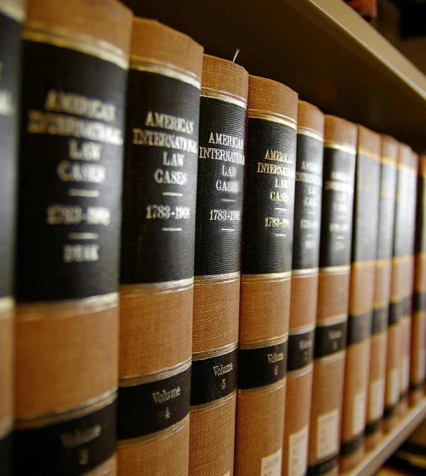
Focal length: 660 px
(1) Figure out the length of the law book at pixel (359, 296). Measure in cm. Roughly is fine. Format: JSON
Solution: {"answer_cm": 28}
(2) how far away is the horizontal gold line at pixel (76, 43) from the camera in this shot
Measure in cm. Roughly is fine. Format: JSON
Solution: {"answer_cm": 28}
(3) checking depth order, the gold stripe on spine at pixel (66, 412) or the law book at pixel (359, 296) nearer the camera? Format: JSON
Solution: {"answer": "gold stripe on spine"}
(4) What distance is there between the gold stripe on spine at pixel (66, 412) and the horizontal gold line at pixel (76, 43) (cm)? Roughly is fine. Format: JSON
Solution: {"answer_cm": 16}
